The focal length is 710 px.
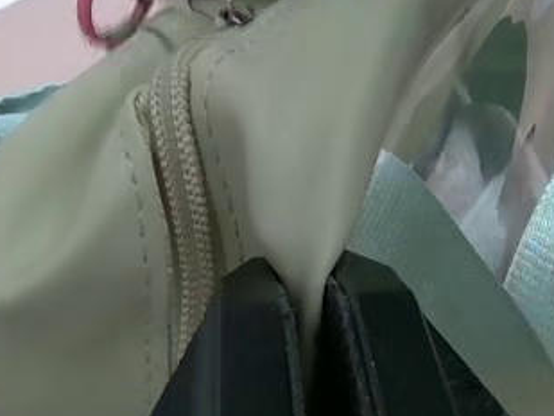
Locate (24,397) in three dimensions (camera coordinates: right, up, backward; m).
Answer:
(-0.040, -0.030, -0.109)

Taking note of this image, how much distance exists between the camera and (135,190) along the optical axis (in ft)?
0.336

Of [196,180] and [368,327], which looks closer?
[368,327]

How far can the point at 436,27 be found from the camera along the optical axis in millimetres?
125

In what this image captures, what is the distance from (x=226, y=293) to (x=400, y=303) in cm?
1.9

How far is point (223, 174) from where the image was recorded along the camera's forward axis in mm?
102

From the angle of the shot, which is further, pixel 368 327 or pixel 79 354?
pixel 79 354

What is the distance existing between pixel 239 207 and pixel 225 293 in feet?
0.076

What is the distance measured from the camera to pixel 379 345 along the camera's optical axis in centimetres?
7.0

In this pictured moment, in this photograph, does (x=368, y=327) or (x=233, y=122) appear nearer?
(x=368, y=327)

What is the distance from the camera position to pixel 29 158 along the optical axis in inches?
4.61

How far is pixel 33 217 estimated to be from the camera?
0.364 feet

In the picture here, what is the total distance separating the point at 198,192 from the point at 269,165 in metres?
0.013

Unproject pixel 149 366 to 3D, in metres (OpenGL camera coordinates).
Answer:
(-0.019, -0.024, -0.106)

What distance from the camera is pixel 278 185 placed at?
94 millimetres

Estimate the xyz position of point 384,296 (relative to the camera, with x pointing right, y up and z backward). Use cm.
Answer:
(1.1, -1.0, -7.6)

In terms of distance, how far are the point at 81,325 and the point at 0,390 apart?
1.9 cm

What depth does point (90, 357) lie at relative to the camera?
0.106 meters

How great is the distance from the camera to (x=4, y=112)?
466 millimetres

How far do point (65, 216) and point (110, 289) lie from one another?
15 mm
